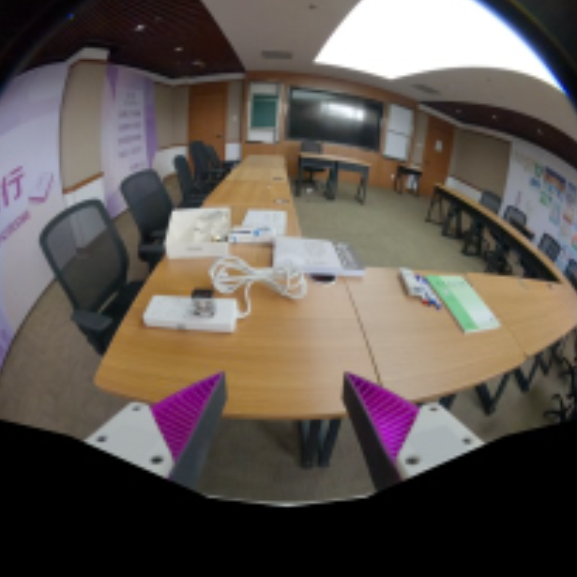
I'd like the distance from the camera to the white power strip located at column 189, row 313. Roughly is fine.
52 centimetres.
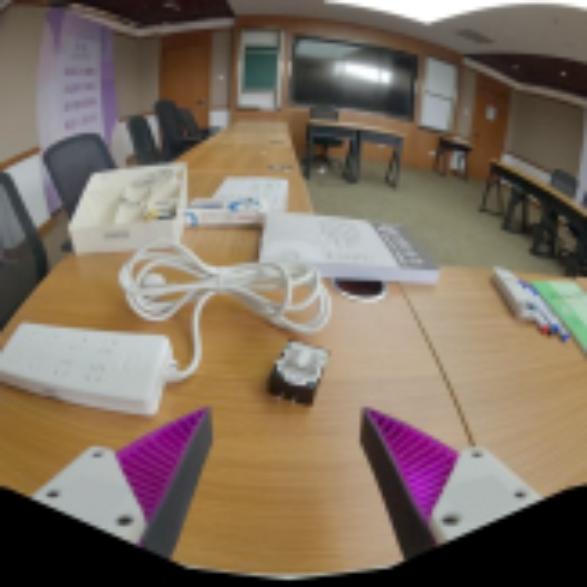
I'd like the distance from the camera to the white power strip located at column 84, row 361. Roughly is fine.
26 centimetres.
